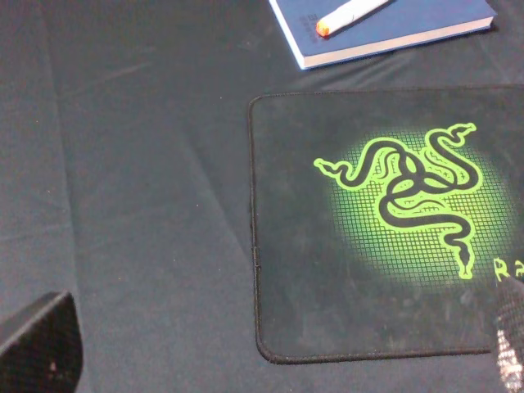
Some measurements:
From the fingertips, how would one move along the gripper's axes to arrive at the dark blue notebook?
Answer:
0.135 m to the right, then 0.041 m up, then 0.424 m forward
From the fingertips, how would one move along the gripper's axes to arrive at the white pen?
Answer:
0.058 m to the right, then 0.041 m up, then 0.400 m forward
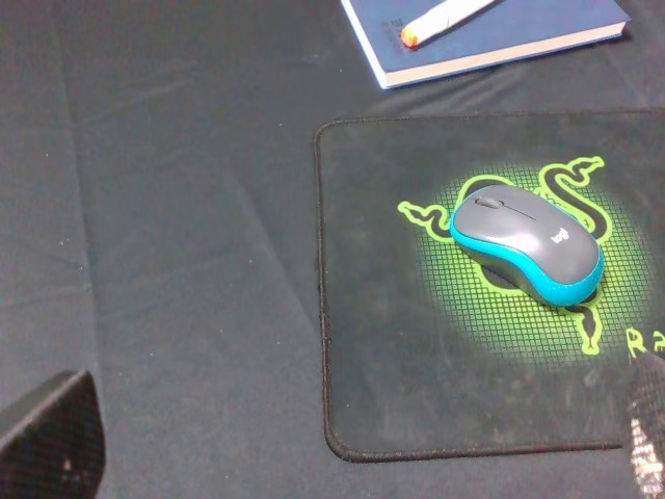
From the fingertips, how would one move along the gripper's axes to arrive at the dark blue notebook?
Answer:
0.137 m to the right, then 0.041 m up, then 0.425 m forward
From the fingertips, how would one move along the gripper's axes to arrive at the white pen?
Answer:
0.088 m to the right, then 0.052 m up, then 0.423 m forward
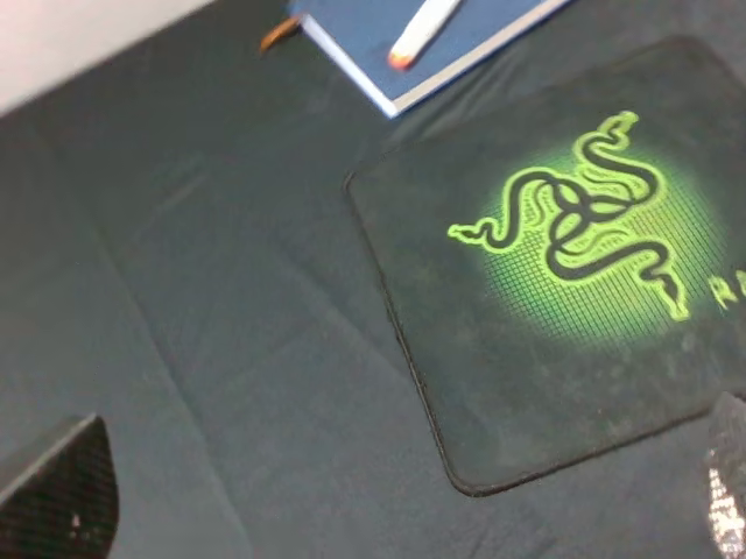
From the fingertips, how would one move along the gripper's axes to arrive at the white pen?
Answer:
0.022 m to the right, then 0.035 m up, then 0.447 m forward
